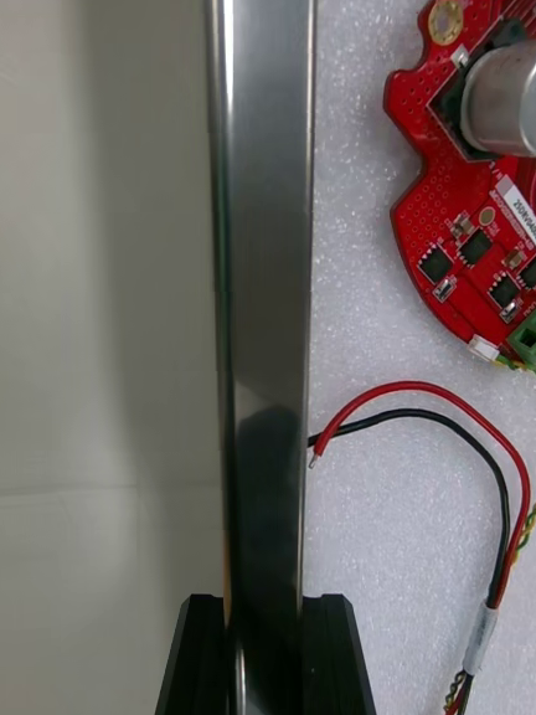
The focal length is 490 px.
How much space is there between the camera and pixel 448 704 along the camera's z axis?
199 mm

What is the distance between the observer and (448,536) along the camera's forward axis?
169 millimetres

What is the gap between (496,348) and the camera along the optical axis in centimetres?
14.2

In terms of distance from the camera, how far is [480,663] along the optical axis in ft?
0.633

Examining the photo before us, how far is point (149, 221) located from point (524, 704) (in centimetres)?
26.3

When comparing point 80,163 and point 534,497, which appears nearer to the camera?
point 80,163

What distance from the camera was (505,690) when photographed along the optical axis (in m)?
0.210

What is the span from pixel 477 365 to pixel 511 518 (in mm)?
67

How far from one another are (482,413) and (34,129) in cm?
14.3

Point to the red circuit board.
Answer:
(472, 210)

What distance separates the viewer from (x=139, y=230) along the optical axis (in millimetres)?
108

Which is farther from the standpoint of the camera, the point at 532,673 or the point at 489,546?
the point at 532,673

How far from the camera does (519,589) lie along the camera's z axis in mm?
188

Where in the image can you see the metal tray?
[261,283]

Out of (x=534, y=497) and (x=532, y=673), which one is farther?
(x=532, y=673)

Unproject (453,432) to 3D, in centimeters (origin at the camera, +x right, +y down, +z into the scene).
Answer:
(5.9, 2.4, 15.4)

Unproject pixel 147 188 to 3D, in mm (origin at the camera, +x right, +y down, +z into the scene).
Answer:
(-26, -36, 105)

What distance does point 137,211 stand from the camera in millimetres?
107
